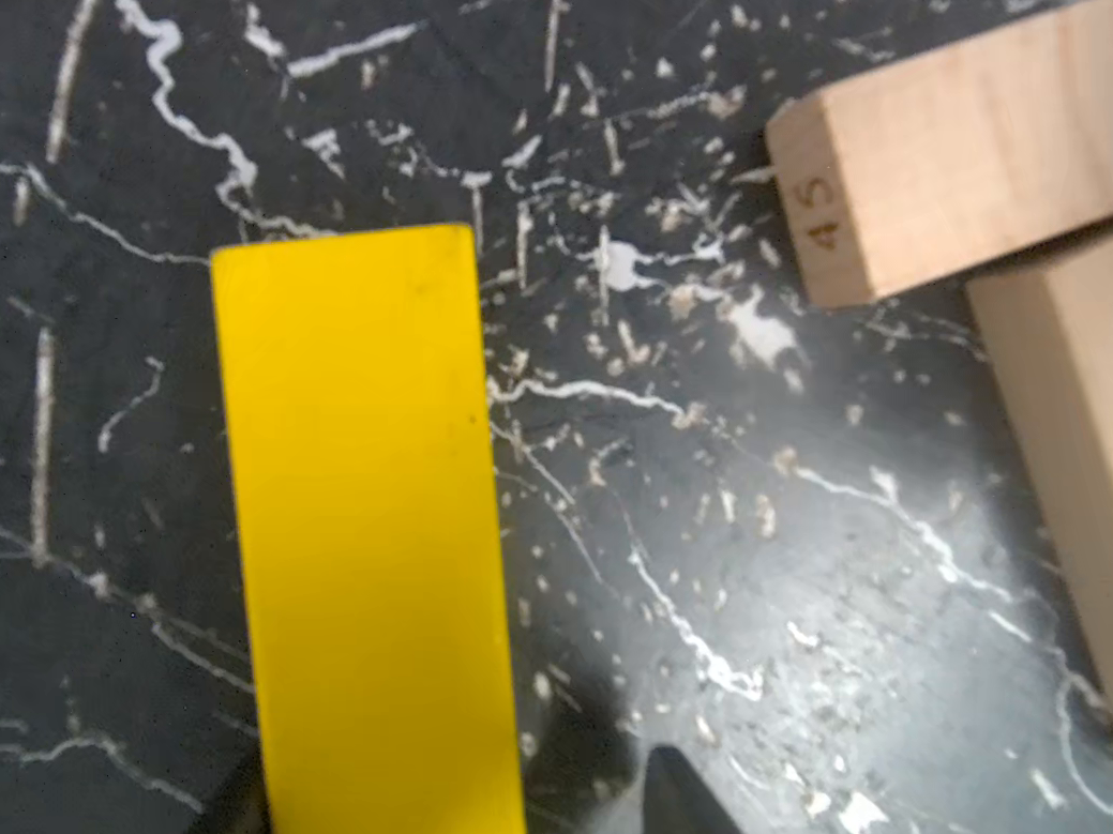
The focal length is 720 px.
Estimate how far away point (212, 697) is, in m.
0.095
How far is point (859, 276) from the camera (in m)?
0.087
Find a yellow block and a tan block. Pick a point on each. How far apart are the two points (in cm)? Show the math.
Yellow block: at (371, 532), depth ≈ 7.4 cm
Tan block: at (1078, 99), depth ≈ 8.7 cm
Difference across the image ≈ 9.6 cm
Depth difference = 8.7 - 7.4 = 1.3 cm
Total distance = sqrt(difference across the image^2 + depth difference^2) = sqrt(9.6^2 + 1.3^2) = 9.7 cm
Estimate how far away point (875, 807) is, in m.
0.103
